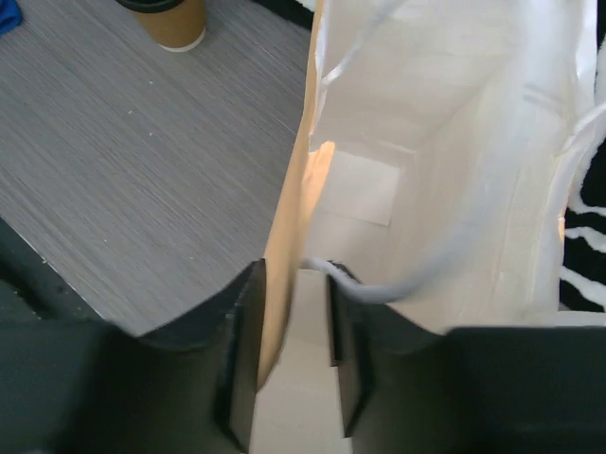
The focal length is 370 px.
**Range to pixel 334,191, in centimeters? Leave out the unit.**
39.4

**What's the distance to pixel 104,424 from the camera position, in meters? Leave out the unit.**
0.041

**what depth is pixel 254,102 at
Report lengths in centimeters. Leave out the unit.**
41.5

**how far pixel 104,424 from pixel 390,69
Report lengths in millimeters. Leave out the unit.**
243

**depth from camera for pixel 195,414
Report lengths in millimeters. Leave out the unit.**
65

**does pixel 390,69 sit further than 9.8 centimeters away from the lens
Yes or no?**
Yes.

